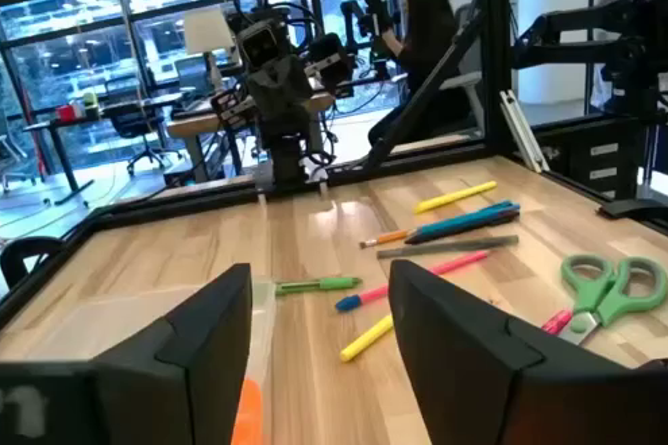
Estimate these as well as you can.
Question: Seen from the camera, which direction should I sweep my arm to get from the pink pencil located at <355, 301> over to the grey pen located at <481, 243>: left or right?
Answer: right

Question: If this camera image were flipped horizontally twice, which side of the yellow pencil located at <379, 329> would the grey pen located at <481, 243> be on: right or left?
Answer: right

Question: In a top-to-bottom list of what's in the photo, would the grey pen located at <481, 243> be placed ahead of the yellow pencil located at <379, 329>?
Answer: yes

